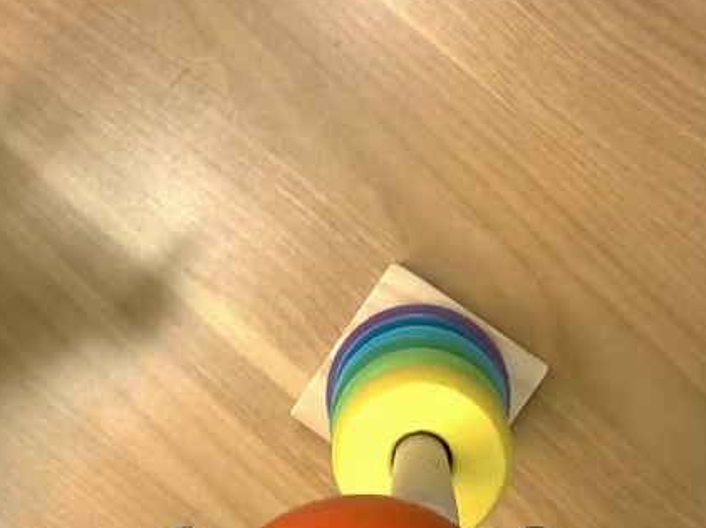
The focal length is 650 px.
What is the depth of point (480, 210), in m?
0.30
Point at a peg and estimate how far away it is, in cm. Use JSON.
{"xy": [423, 478], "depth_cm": 14.8}
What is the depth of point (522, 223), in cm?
30.1
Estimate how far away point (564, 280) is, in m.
0.30
